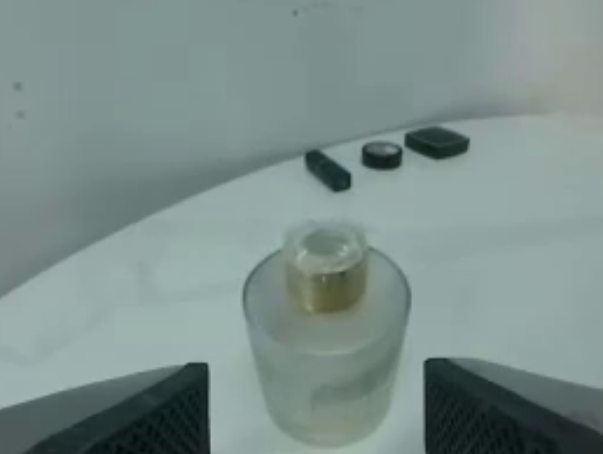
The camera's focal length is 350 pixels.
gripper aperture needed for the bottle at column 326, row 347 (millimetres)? 58 millimetres
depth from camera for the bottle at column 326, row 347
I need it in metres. 0.115 metres
